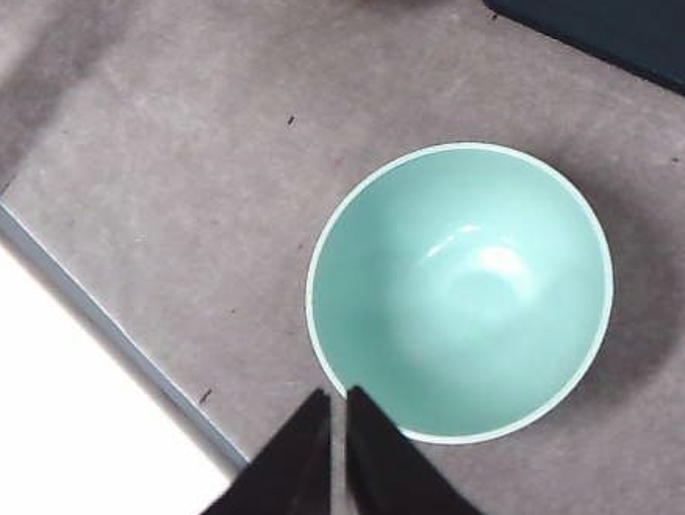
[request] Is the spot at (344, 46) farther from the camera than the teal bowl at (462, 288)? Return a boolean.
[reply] True
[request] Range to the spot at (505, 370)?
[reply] About 0.301 m
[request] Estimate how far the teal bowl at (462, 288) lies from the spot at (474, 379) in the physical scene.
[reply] About 0.045 m
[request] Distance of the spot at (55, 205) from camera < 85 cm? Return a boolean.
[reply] True
